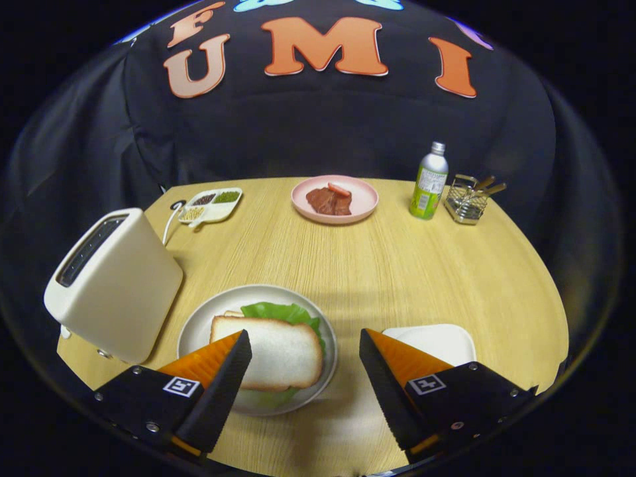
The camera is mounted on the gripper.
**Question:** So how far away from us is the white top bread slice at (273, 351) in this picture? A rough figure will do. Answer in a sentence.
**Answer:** The depth is 20 cm.

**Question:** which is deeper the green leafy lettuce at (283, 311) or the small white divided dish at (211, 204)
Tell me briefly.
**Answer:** Looks like the small white divided dish.

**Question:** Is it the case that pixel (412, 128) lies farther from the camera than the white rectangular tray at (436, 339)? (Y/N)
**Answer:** Y

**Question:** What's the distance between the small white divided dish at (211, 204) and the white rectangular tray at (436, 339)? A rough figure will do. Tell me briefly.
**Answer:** About 57 cm apart.

